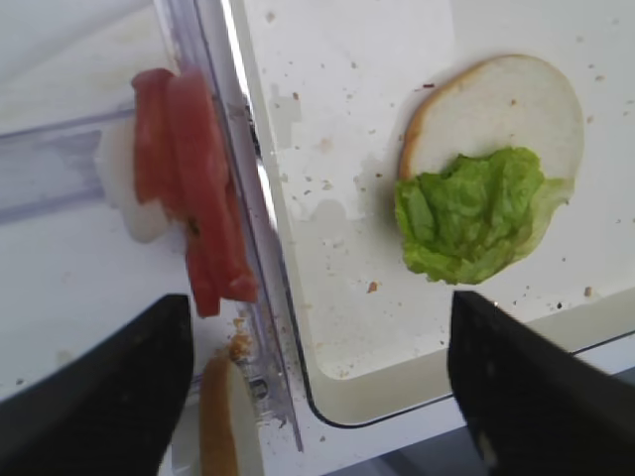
Query: Is 4 centimeters more than the distance from the fingertips to the tomato slices at <192, 188>?
Options: Yes | No
Result: No
